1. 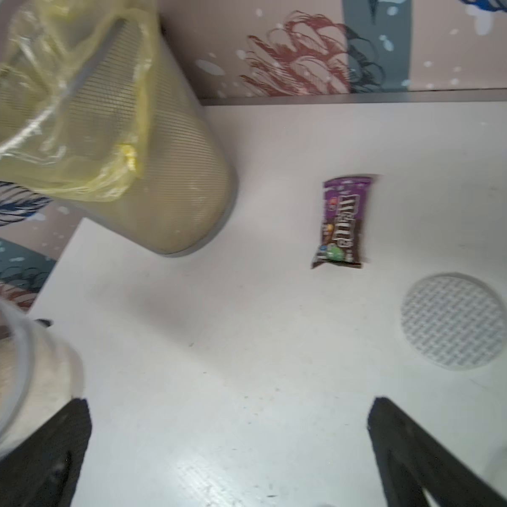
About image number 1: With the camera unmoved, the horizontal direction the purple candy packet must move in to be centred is left.
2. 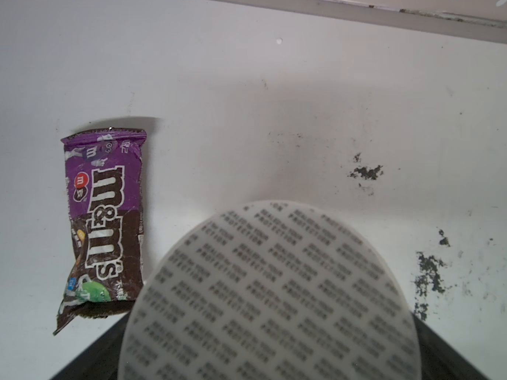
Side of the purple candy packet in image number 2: left.
